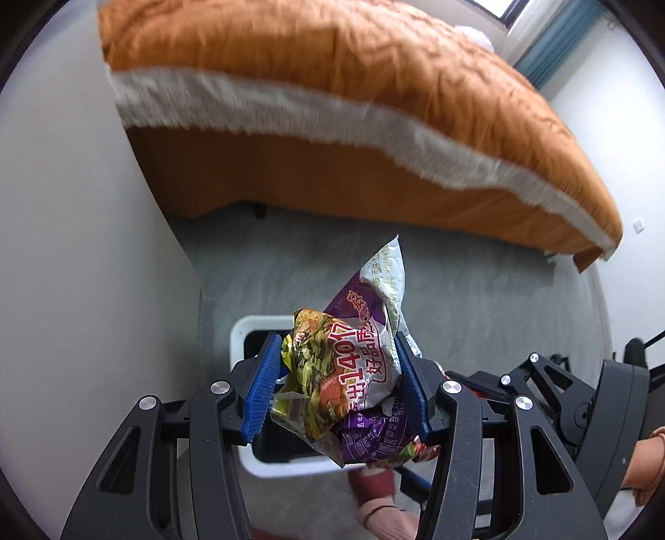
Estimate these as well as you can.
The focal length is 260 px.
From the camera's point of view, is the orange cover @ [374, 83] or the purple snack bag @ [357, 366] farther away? orange cover
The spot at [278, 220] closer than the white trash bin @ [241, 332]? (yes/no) No.
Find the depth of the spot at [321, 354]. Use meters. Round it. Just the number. 0.10
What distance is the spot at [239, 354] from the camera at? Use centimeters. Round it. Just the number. 28
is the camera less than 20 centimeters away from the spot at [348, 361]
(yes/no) Yes.
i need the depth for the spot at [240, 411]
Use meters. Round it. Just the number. 0.07
